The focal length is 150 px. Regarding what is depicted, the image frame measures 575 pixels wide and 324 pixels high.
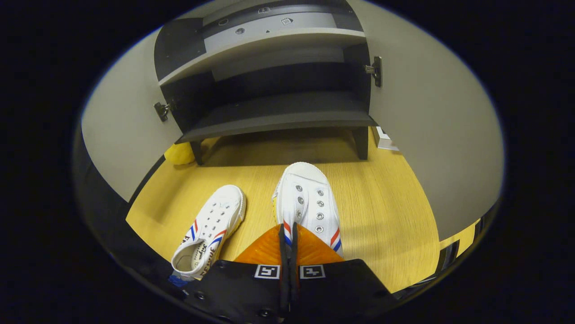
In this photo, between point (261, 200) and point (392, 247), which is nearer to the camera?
point (392, 247)

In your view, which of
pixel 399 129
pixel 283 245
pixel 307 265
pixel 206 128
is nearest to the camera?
pixel 307 265

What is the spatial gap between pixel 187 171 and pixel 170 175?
10.3 cm

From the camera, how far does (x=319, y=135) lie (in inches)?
15.30

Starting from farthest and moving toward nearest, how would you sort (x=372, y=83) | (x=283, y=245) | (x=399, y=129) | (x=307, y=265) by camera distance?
(x=372, y=83)
(x=399, y=129)
(x=283, y=245)
(x=307, y=265)

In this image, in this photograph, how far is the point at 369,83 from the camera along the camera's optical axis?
0.178m

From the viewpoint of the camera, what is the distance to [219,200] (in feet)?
0.757

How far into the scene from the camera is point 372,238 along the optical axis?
169 millimetres

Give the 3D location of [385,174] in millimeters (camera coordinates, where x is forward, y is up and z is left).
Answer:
(256, -24, -206)

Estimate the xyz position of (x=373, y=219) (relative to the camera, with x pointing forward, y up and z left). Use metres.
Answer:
(0.193, -0.103, -0.140)

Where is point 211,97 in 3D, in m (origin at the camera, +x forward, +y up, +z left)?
(0.402, 0.269, 0.272)

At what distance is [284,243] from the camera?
10.1 cm

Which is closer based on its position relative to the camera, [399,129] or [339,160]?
[399,129]

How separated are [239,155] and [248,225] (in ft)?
0.740

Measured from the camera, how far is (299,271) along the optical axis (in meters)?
0.061

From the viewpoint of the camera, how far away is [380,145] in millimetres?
311

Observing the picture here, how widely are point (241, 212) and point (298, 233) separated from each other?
5.62 inches

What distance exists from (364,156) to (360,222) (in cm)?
17.0

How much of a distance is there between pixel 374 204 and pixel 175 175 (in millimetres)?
554

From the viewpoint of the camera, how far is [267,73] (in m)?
0.375

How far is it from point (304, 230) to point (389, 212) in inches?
7.03

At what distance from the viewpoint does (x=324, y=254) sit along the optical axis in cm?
8.3

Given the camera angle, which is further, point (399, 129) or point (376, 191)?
point (376, 191)
